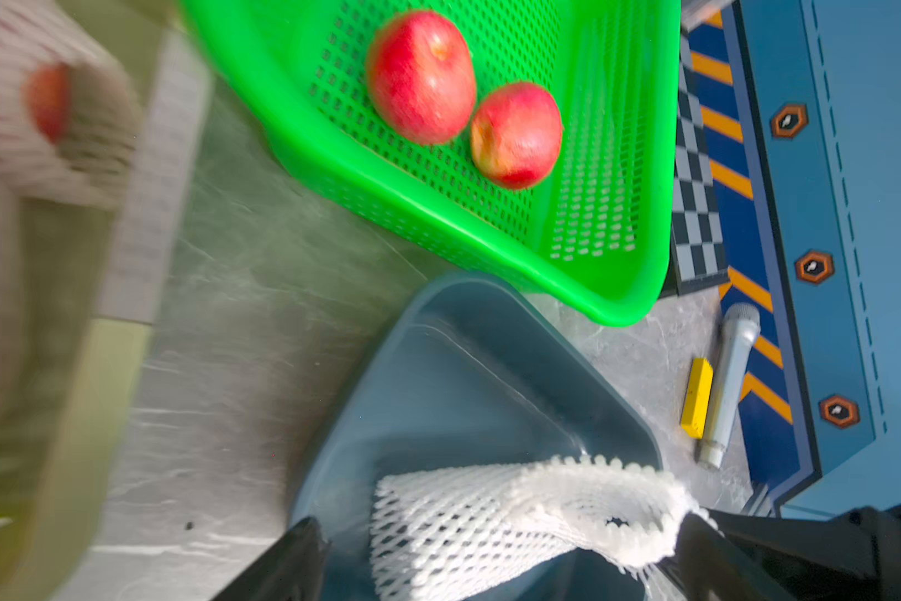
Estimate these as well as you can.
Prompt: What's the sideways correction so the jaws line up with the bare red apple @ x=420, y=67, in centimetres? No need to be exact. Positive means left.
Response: +4

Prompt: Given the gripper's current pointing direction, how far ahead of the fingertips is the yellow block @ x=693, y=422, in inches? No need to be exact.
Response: 11

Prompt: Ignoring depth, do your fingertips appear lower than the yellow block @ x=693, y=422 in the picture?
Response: yes

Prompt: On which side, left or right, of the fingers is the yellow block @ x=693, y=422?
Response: right

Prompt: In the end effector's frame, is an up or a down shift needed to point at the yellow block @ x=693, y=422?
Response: down

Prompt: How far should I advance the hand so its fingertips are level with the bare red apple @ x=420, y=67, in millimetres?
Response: 164

